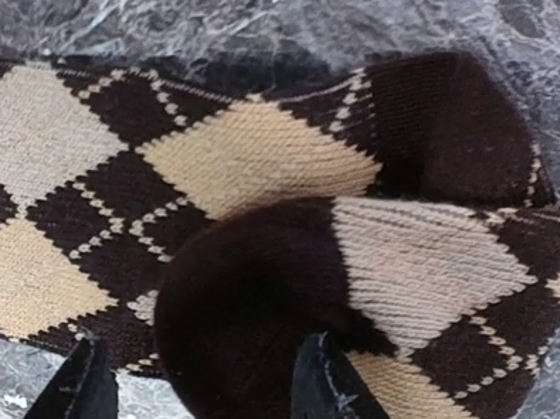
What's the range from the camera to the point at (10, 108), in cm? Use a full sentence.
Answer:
In camera coordinates, the point at (10, 108) has a depth of 10.6 centimetres.
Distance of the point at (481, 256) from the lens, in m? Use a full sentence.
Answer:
The distance between the lens and the point at (481, 256) is 0.091 metres.
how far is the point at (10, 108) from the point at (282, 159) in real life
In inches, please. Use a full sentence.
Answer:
The 3D distance between the point at (282, 159) and the point at (10, 108) comes to 2.7 inches.
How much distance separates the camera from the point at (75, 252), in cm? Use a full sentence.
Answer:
The point at (75, 252) has a depth from the camera of 11.1 centimetres.
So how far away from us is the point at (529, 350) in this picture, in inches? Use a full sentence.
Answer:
The depth of the point at (529, 350) is 3.8 inches.
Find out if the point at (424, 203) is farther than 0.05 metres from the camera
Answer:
yep
